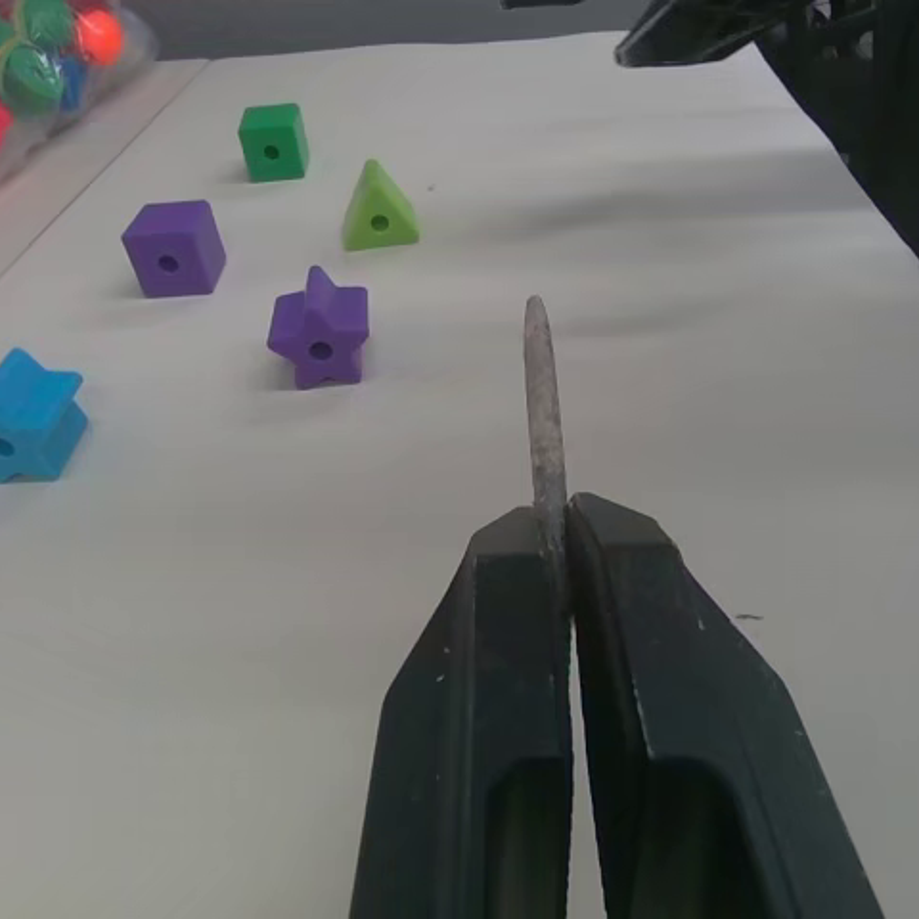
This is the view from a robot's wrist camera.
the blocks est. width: 3.2 centimetres
